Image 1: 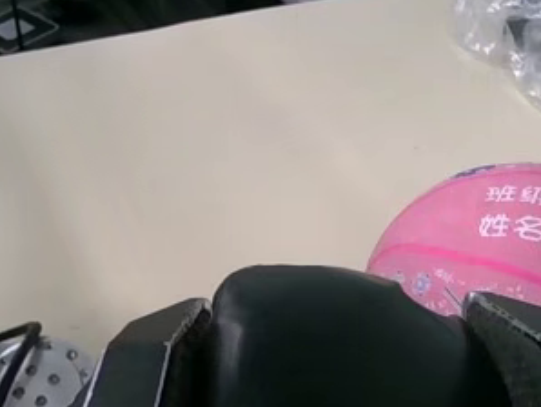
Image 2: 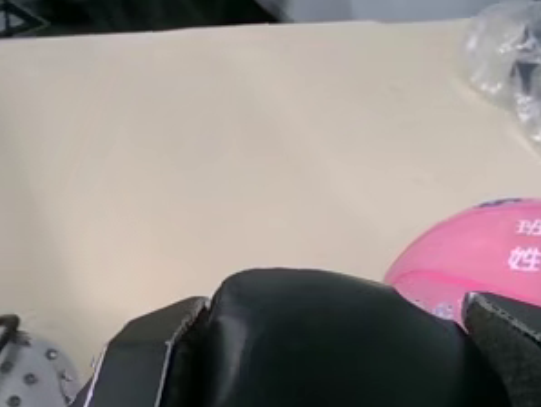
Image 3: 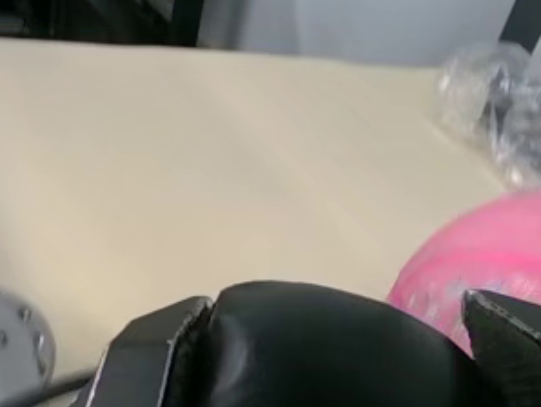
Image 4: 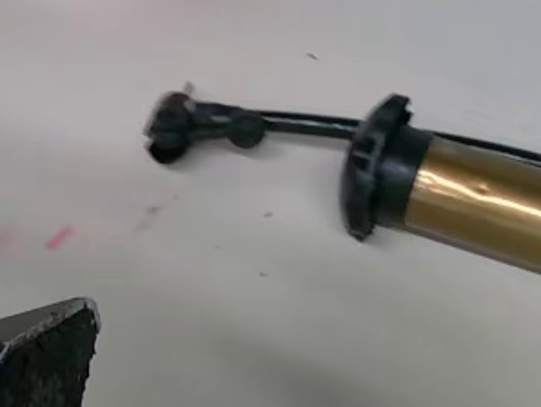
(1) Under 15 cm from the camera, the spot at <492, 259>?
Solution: no
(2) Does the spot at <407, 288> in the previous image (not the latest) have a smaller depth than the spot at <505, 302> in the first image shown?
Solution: no
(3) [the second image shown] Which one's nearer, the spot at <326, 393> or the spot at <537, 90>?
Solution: the spot at <326, 393>
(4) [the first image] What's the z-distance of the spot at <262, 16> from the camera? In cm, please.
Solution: 87.2 cm
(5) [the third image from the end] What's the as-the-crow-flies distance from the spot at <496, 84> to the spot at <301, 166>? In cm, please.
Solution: 26.6 cm
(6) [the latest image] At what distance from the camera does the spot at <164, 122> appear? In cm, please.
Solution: 26.3 cm
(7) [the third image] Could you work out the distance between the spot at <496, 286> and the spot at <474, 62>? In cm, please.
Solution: 54.5 cm
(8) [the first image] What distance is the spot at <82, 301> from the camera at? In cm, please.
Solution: 51.1 cm
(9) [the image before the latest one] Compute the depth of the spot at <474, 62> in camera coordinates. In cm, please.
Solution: 77.2 cm
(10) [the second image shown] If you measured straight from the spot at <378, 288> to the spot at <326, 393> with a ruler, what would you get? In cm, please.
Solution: 2.2 cm
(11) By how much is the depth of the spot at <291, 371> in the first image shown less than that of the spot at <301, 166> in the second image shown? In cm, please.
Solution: 56.0 cm
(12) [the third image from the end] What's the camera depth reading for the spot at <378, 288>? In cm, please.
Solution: 9.4 cm
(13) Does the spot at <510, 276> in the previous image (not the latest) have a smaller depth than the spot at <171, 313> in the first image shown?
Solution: no
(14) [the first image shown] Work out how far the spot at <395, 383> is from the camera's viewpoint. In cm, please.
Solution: 7.8 cm
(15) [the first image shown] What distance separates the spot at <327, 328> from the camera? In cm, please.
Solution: 8.3 cm
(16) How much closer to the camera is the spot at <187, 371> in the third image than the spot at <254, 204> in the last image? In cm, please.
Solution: 18.5 cm
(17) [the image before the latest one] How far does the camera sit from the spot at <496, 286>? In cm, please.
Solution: 27.4 cm
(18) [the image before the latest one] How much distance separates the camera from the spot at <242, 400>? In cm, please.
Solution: 7.1 cm
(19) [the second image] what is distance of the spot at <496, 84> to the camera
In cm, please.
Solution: 77.1 cm
